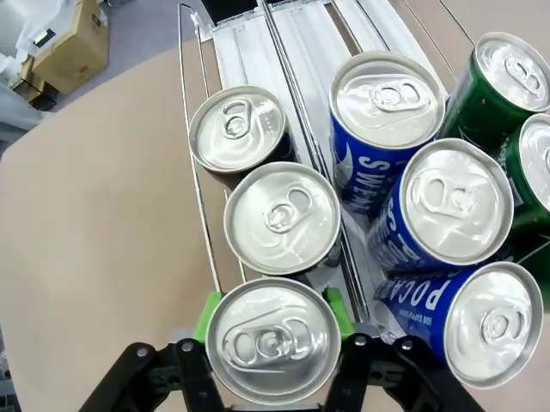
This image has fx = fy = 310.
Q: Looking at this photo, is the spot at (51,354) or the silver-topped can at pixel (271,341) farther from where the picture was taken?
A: spot at (51,354)
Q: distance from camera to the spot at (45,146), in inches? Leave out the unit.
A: 14.0
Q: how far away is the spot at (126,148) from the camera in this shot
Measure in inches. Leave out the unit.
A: 12.5
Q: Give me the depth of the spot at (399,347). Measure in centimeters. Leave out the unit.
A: 9.5
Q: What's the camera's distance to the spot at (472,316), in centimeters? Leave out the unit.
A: 9.6
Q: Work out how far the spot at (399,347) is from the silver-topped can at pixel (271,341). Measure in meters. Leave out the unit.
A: 0.045
